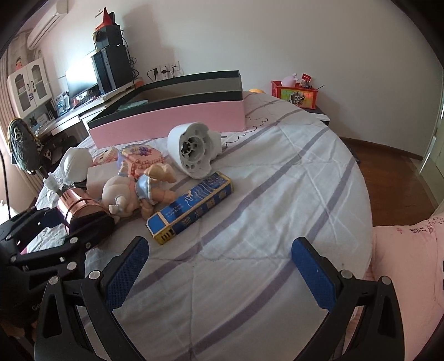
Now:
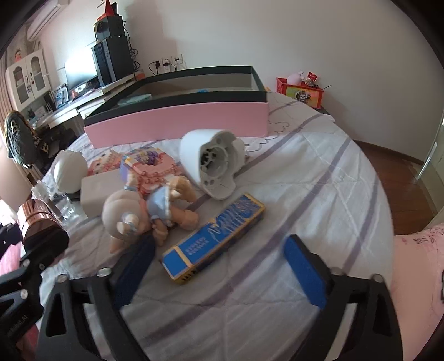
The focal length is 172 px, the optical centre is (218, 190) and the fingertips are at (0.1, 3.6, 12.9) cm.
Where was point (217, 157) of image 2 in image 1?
[197, 146]
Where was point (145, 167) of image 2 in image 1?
[138, 157]
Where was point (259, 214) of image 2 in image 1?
[227, 186]
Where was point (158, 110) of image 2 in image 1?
[152, 112]
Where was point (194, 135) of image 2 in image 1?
[176, 129]
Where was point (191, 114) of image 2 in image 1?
[180, 114]
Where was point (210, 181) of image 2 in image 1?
[191, 165]
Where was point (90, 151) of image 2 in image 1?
[94, 151]
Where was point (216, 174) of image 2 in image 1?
[196, 160]
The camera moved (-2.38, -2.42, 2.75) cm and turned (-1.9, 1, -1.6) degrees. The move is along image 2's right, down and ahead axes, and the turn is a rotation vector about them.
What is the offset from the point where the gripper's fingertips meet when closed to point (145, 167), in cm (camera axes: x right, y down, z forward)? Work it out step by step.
In image 1: (138, 157)
Lens distortion: too large to triangulate
Estimated depth ≈ 13.5 cm
Right of the camera ≈ -6.2 cm
Down from the camera ≈ -1.9 cm
Offset = (right, down, depth) - fingertips = (-6.2, -1.9, 13.5) - (0.1, 3.6, 12.9) = (-6.3, -5.5, 0.6) cm
Is that point where the fingertips would close? no
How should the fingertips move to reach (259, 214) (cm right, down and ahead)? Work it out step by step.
In image 1: (227, 186)
Lens distortion: small
Corrected for the turn = (227, 186) rotated by (1.9, -1, 1.6) degrees = (224, 181)
Disparity in x = 224 - 259 = -35 px
Pixels from centre = 224 - 218 = 6 px
Depth = (focal length × move right - pixels from centre × move ahead) / disparity = (172 × (-2.38) - 6 × 2.75) / (-35) = (-409.36 - 16.5) / (-35) = -425.86 / (-35) = 12.2 cm
Right of the camera = (x - centre x) × depth / focal length = (259 - 218) × 12.2 / 172 = 2.9 cm
Down from the camera = (y - centre y) × depth / focal length = (214 - 190) × 12.2 / 172 = 1.7 cm
Offset = (right, down, depth) - fingertips = (2.9, 1.7, 12.2) - (0.1, 3.6, 12.9) = (2.8, -1.9, -0.7) cm
Is that point where the fingertips would close? no
